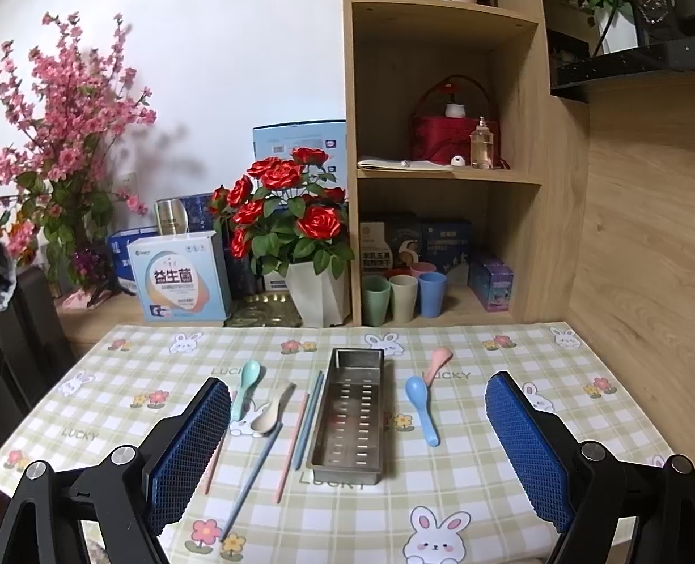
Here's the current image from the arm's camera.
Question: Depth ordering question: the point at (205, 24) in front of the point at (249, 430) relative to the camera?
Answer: Nope

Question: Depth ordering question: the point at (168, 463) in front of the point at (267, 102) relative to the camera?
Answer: Yep

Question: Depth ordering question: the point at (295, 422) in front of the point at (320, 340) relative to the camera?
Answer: Yep

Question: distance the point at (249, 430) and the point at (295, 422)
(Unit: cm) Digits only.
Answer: 7.7

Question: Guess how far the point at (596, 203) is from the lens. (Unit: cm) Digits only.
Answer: 62.7

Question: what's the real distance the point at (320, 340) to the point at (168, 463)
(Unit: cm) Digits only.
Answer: 70.5

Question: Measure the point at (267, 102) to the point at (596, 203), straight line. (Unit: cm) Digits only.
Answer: 95.2

